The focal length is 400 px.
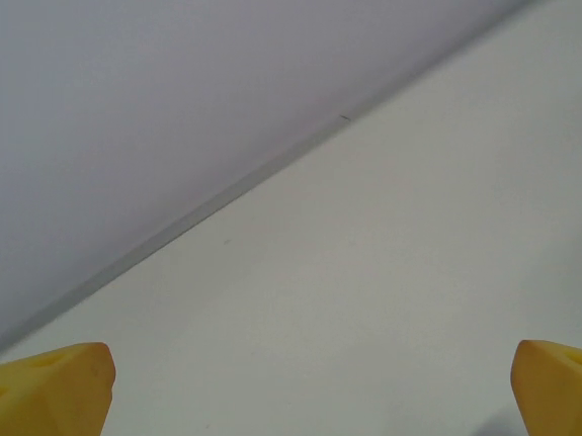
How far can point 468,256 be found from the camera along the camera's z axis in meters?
0.412

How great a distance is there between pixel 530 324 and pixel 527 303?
0.019 m

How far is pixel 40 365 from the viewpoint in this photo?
8.0 centimetres

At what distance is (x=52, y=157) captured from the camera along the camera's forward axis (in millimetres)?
383

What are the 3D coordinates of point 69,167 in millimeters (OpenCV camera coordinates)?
(-223, -51, 400)

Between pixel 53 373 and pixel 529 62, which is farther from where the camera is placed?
pixel 529 62

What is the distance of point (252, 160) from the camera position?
0.523 meters

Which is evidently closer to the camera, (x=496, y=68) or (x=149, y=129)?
(x=149, y=129)

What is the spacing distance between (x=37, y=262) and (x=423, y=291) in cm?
44.0

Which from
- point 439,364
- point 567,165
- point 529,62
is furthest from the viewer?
point 529,62

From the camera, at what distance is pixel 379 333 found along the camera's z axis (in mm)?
400

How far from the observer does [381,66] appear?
0.515 meters

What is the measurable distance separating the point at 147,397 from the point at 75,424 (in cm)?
40.4

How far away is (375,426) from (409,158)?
0.302 metres

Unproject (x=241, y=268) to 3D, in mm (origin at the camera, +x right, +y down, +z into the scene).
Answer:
(-60, 61, 481)

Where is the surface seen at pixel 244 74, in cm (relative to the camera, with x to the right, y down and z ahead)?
(-4.9, -15.3, 42.2)

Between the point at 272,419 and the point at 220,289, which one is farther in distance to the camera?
the point at 220,289

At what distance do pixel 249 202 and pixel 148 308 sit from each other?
0.182m

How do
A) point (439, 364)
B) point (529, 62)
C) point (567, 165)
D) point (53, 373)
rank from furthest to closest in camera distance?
point (529, 62)
point (567, 165)
point (439, 364)
point (53, 373)

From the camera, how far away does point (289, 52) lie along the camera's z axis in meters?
0.430

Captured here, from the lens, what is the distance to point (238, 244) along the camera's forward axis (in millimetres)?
499

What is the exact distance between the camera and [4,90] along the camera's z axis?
0.321 meters

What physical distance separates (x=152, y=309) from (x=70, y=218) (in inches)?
5.62
